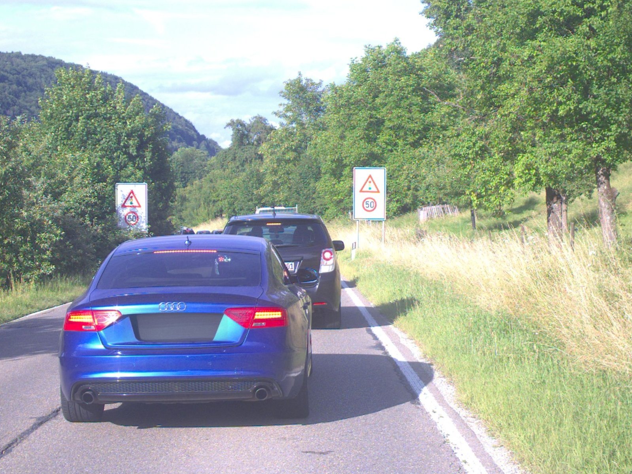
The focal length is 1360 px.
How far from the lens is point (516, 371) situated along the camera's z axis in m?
12.5

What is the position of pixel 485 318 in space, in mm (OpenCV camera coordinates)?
(2013, 964, 16114)

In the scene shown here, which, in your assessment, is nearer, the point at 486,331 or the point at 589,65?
the point at 486,331

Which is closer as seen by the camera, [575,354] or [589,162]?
[575,354]

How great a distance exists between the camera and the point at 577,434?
866cm

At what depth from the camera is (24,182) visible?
3082 cm

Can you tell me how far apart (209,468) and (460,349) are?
677 cm

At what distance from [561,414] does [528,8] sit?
1638 cm

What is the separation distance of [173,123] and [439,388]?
5169 cm

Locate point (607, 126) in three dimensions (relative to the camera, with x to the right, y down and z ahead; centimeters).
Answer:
(535, -200, 2484)

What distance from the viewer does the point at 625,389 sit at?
998 centimetres

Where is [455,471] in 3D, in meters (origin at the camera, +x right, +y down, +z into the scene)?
(0.84, 1.39, 8.13)

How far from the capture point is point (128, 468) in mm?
8533

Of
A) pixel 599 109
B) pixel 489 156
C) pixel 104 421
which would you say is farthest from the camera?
pixel 489 156

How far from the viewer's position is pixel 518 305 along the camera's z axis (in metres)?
16.8

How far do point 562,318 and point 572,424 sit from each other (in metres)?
5.22

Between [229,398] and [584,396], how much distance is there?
274 centimetres

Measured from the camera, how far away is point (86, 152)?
192 feet

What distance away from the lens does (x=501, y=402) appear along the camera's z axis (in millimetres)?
10210

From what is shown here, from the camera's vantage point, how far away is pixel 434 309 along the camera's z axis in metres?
19.7

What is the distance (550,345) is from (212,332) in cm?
631

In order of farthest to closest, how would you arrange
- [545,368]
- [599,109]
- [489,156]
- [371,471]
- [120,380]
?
[489,156]
[599,109]
[545,368]
[120,380]
[371,471]

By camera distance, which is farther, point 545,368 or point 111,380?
point 545,368
